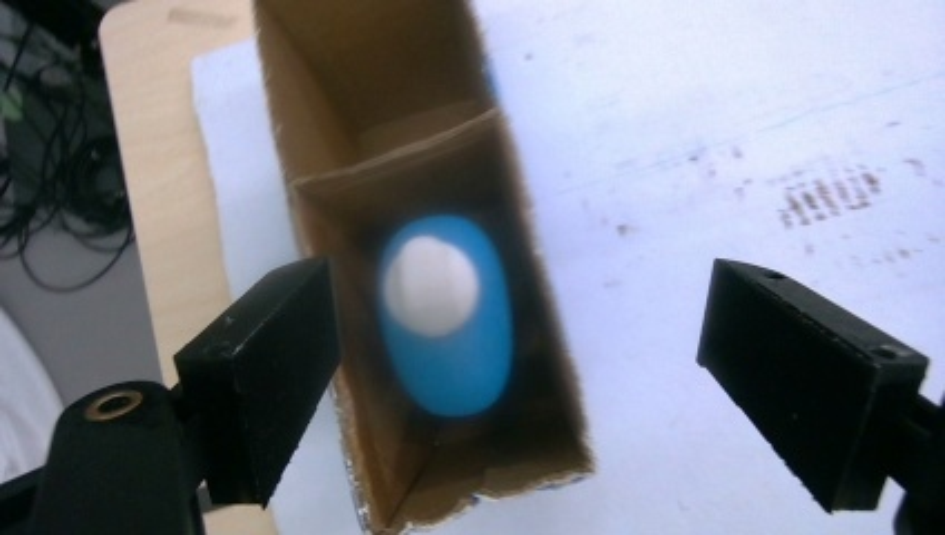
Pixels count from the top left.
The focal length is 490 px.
Question: which is nearer, the bottle or the box
Reply in plain English.
Answer: The bottle, I think.

Question: From end to end, how long is the bottle? (in mm) Reply in plain English.
Answer: close to 79 mm

Question: The box located at (324, 134) is how far from the bottle located at (446, 319)? (in mm) Reply in plain English.
Answer: Looks like 169 mm.

